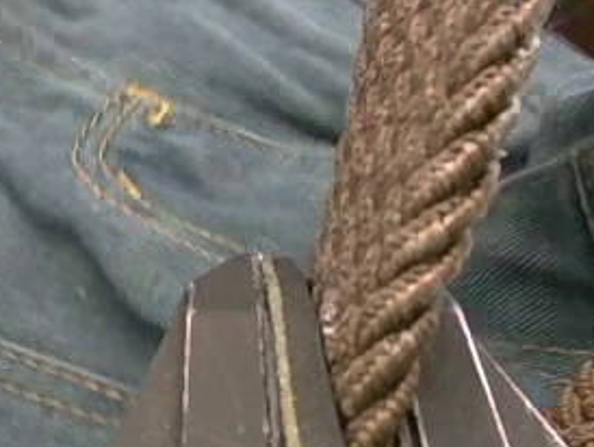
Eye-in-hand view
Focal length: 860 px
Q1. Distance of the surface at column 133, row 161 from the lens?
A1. Roughly 19.1 cm from the viewpoint.

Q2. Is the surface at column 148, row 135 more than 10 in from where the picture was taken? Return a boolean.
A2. False

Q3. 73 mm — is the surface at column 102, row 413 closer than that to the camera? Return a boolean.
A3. False

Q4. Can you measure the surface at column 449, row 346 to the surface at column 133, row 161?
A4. ~13.2 cm

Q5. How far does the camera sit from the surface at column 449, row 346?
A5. It's 7.1 cm away.

